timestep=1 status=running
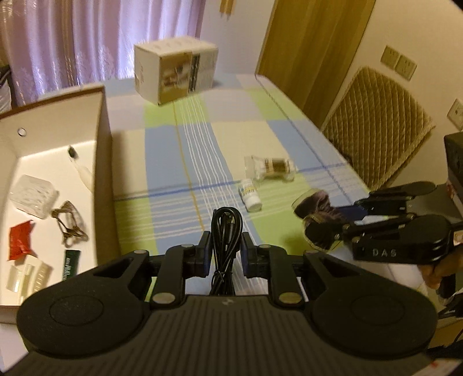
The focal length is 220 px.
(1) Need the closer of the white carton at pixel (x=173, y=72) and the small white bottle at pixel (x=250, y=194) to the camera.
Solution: The nearer one is the small white bottle.
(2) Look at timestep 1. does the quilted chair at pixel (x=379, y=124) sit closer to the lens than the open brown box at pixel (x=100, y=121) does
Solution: no
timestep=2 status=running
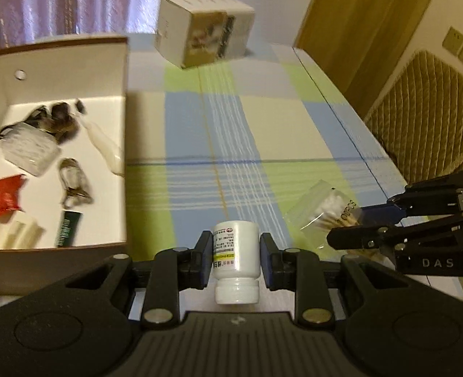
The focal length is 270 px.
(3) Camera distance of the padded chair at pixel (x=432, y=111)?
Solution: 72.9 cm.
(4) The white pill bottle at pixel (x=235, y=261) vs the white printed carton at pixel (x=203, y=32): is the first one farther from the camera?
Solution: no
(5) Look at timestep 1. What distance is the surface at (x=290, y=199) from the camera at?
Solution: Close to 37.3 cm.
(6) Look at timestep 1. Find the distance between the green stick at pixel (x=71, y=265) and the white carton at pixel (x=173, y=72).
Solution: 43.8 cm or so.
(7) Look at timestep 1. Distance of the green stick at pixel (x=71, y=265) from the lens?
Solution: Around 21.9 cm.
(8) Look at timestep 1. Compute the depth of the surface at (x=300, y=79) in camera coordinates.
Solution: Roughly 80.8 cm.
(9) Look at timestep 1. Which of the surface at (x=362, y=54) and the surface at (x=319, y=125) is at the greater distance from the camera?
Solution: I'd go with the surface at (x=319, y=125).
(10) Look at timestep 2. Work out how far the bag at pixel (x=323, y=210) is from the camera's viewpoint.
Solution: It's 20.8 cm away.
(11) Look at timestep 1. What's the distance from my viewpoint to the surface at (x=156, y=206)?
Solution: Roughly 31.2 cm from the viewpoint.
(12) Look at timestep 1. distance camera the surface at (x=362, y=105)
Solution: Looks like 77.4 cm.
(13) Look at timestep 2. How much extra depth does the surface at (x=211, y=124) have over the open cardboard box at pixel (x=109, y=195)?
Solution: The surface at (x=211, y=124) is 12.5 cm farther back.
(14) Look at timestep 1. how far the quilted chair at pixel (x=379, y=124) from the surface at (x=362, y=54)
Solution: My estimate is 36.6 cm.
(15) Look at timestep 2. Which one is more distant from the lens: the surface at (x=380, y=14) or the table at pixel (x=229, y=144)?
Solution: The surface at (x=380, y=14), I'd say.
